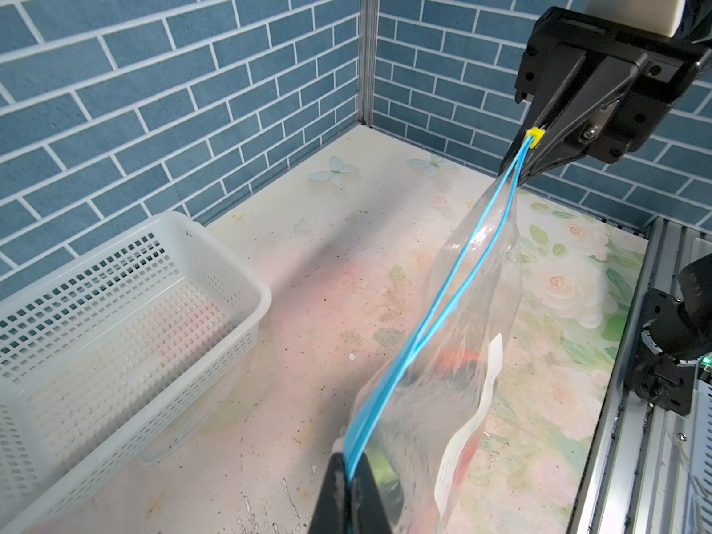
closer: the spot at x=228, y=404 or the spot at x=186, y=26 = spot at x=228, y=404
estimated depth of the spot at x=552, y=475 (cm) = 35.0
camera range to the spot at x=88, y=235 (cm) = 45.8
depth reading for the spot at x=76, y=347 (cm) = 40.7
